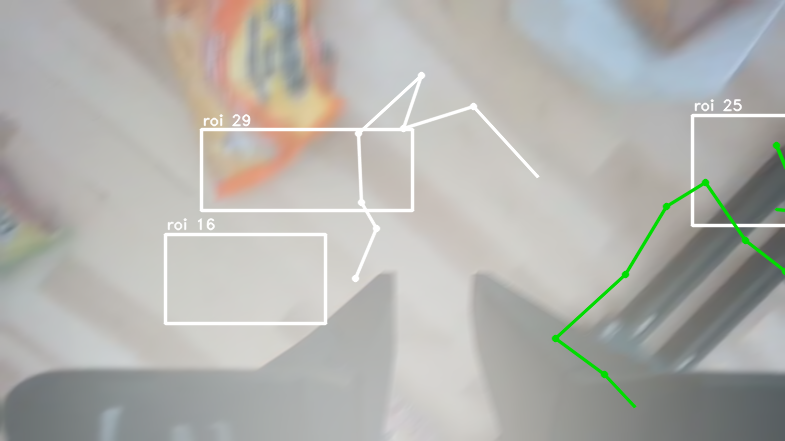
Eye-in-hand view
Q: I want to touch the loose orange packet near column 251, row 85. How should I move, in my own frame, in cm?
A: Roughly 10.2 cm to the left, 5.1 cm up and 16.6 cm forward.
